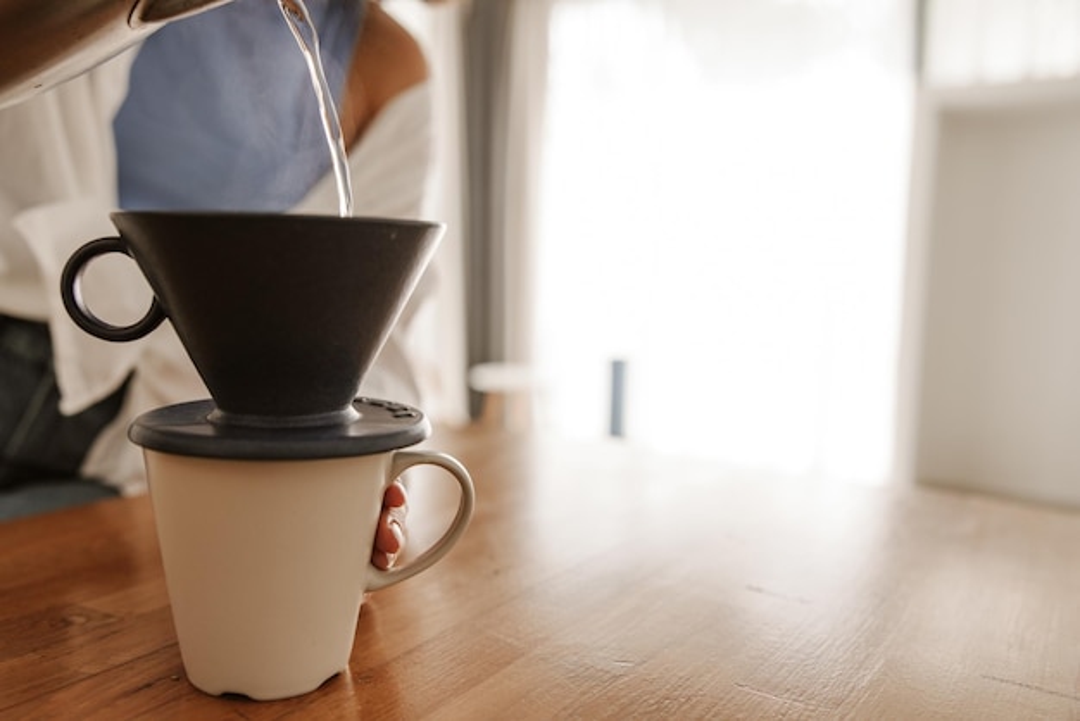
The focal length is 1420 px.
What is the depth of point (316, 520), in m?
0.492
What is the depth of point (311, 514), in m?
0.490
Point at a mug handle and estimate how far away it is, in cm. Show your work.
Position in the image: (454, 525)
Endpoints: (399, 582), (451, 456)
Apparent size = √((451 − 399)² + (582 − 456)²) = 136 px
Real size ≈ 5.1 cm
Distance = focal length × real size / apparent size = 1420 × 5.1 / 136 = 53.2 cm
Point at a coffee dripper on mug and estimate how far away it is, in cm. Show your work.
Position in the image: (271, 430)
Endpoints: (264, 216), (285, 695)
Apparent size = √((285 − 264)² + (695 − 216)²) = 479 px
Real size ≈ 16.5 cm
Distance = focal length × real size / apparent size = 1420 × 16.5 / 479 = 48.9 cm
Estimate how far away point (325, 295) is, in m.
0.477
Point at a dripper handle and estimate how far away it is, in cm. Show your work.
Position in the image: (83, 309)
Endpoints: (71, 256), (133, 338)
Apparent size = √((133 − 71)² + (338 − 256)²) = 103 px
Real size ≈ 3.7 cm
Distance = focal length × real size / apparent size = 1420 × 3.7 / 103 = 51.0 cm
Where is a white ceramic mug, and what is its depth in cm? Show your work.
Position in the image: (276, 563)
Endpoints: (176, 625), (449, 456)
Apparent size = √((449 − 176)² + (625 − 456)²) = 321 px
Real size ≈ 11.2 cm
Distance = focal length × real size / apparent size = 1420 × 11.2 / 321 = 49.5 cm
